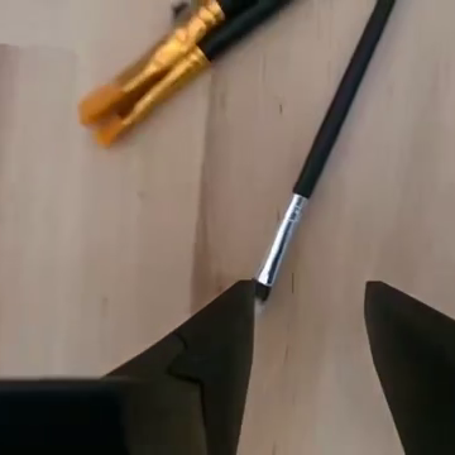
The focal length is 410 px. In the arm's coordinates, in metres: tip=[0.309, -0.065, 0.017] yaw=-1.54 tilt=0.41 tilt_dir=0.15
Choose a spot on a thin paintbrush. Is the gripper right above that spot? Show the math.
Thin paintbrush: at (374, 29)
Going straight down, the gripper lands at: (309, 292)
Gap right in the picture ≈ 0.022 m
Gap up in the picture ≈ 0.087 m
Picture right, in the arm's axes = (cos(yaw), sin(yaw)) = (cos(-1.54), sin(-1.54)) = (0.031, -1.000)
Picture up, in the arm's axes = (-sin(yaw), cos(yaw)) = (1.000, 0.031)
Move = gap right × picture right + gap up × picture up = 0.022 × (0.031, -1.000) + 0.087 × (1.000, 0.031) = (0.088, -0.019) m
Goal = tip + move = (0.309, -0.065) + (0.088, -0.019) = (0.397, -0.084) m
Distance to move = √(0.088² + (-0.019)²) = 0.090 m
Lined up (within 0.02 m)? 0.090 ≥ 0.02, so no
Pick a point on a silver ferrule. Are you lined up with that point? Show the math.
Silver ferrule: at (273, 263)
Going straight down, the gripper lands at: (309, 292)
Gap right in the picture ≈ -0.013 m
Gap up in the picture ≈ 0.009 m
Picture right, in the arm's axes = (cos(yaw), sin(yaw)) = (cos(-1.54), sin(-1.54)) = (0.031, -1.000)
Picture up, in the arm's axes = (-sin(yaw), cos(yaw)) = (1.000, 0.031)
Move = gap right × picture right + gap up × picture up = -0.013 × (0.031, -1.000) + 0.009 × (1.000, 0.031) = (0.009, 0.013) m
Goal = tip + move = (0.309, -0.065) + (0.009, 0.013) = (0.318, -0.052) m
Distance to move = √(0.009² + 0.013²) = 0.016 m
Lined up (within 0.02 m)? 0.016 < 0.02, so yes
